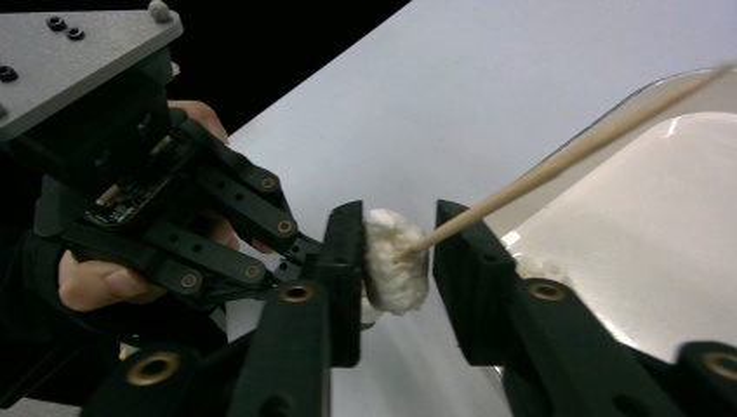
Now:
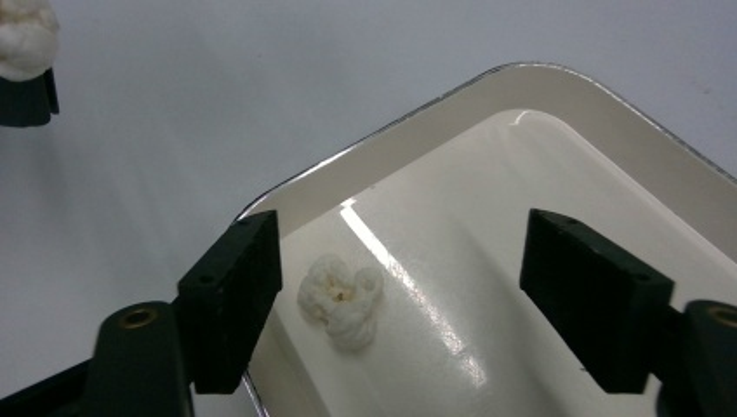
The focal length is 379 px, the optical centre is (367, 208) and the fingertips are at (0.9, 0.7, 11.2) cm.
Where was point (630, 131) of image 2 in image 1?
out of view
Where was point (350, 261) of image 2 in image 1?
[535, 257]
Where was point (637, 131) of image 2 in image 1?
out of view
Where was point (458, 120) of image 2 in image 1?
[609, 142]
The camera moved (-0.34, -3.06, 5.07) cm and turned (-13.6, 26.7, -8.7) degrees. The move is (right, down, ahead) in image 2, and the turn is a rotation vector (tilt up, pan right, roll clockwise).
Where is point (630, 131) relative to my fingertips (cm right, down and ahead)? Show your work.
Match in image 1: out of view, so can't triangulate
Estimated depth ≈ 13.1 cm
Right of the camera = (x - centre x) · depth / focal length = (630 - 367) · 13.1 / 379 = 9.1 cm
Down from the camera = (y - centre y) · depth / focal length = (131 - 208) · 13.1 / 379 = -2.7 cm
Offset = (right, down, depth) - fingertips = (9.1, -2.7, 13.1) - (0.9, 0.7, 11.2) = (8.2, -3.4, 1.9) cm
Is that point where the fingertips would close? no
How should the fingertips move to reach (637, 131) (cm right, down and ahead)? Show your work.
Match in image 1: out of view, so can't triangulate
Estimated depth ≈ 12.9 cm
Right of the camera = (x - centre x) · depth / focal length = (637 - 367) · 12.9 / 379 = 9.2 cm
Down from the camera = (y - centre y) · depth / focal length = (131 - 208) · 12.9 / 379 = -2.6 cm
Offset = (right, down, depth) - fingertips = (9.2, -2.6, 12.9) - (0.9, 0.7, 11.2) = (8.3, -3.3, 1.7) cm
Is that point where the fingertips would close? no
